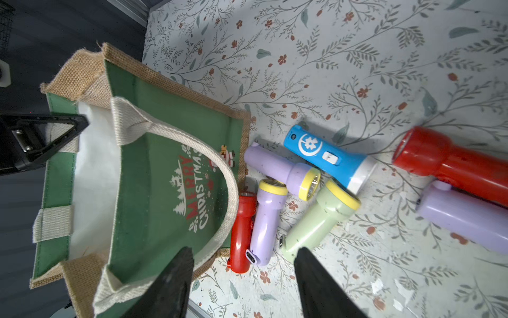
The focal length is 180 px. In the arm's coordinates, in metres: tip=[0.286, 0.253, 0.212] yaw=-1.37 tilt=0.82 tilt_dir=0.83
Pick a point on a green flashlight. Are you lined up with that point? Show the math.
Green flashlight: pixel (319, 220)
Where the gripper would land if lowered vertically: (313, 218)
Gap right in the image ≈ 0.007 m
Gap up in the image ≈ -0.001 m
Image right, in the arm's axes = (cos(yaw), sin(yaw)) = (cos(-1.37), sin(-1.37)) = (0.199, -0.980)
Image up, in the arm's axes = (-sin(yaw), cos(yaw)) = (0.980, 0.199)
Move = gap right * image right + gap up * image up = 0.007 * (0.199, -0.980) + (-0.001) * (0.980, 0.199) = (0.000, -0.007) m
New position = tip + move = (0.286, 0.253) + (0.000, -0.007) = (0.286, 0.246) m
Length of the move = sqrt(0.000^2 + (-0.007)^2) = 0.007 m
Lined up (within 0.02 m)? 0.007 < 0.02, so yes
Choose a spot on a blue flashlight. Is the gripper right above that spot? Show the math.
Blue flashlight: pixel (327, 157)
Where the gripper would land if lowered vertically: (313, 218)
Gap right in the image ≈ 0.022 m
Gap up in the image ≈ 0.072 m
Image right, in the arm's axes = (cos(yaw), sin(yaw)) = (cos(-1.37), sin(-1.37)) = (0.199, -0.980)
Image up, in the arm's axes = (-sin(yaw), cos(yaw)) = (0.980, 0.199)
Move = gap right * image right + gap up * image up = 0.022 * (0.199, -0.980) + 0.072 * (0.980, 0.199) = (0.075, -0.007) m
New position = tip + move = (0.286, 0.253) + (0.075, -0.007) = (0.361, 0.246) m
Length of the move = sqrt(0.075^2 + (-0.007)^2) = 0.075 m
Lined up (within 0.02 m)? 0.075 >= 0.02, so no
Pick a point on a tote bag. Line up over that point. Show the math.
Tote bag: pixel (164, 179)
Where the gripper would land if lowered vertically: (313, 218)
Gap right in the image ≈ -0.114 m
Gap up in the image ≈ 0.043 m
Image right, in the arm's axes = (cos(yaw), sin(yaw)) = (cos(-1.37), sin(-1.37)) = (0.199, -0.980)
Image up, in the arm's axes = (-sin(yaw), cos(yaw)) = (0.980, 0.199)
Move = gap right * image right + gap up * image up = -0.114 * (0.199, -0.980) + 0.043 * (0.980, 0.199) = (0.019, 0.120) m
New position = tip + move = (0.286, 0.253) + (0.019, 0.120) = (0.305, 0.373) m
Length of the move = sqrt(0.019^2 + 0.120^2) = 0.121 m
Lined up already (within 0.02 m)? 0.121 >= 0.02, so no
